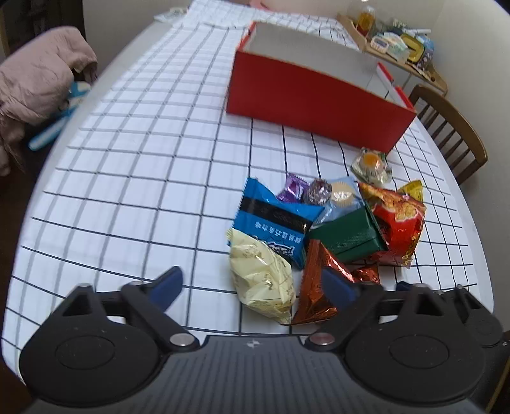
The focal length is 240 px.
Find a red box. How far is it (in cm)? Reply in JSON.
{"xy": [293, 78], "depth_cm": 26.7}
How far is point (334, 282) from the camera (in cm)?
11.8
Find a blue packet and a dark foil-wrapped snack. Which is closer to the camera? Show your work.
Blue packet: pixel (279, 223), depth ~ 21.3 cm
Dark foil-wrapped snack: pixel (317, 194), depth ~ 24.7 cm
Compare the depths: 21.3 < 24.7
Closer to the camera: blue packet
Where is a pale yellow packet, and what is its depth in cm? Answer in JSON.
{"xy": [263, 275], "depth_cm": 17.8}
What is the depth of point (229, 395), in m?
0.041
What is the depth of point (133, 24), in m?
0.763
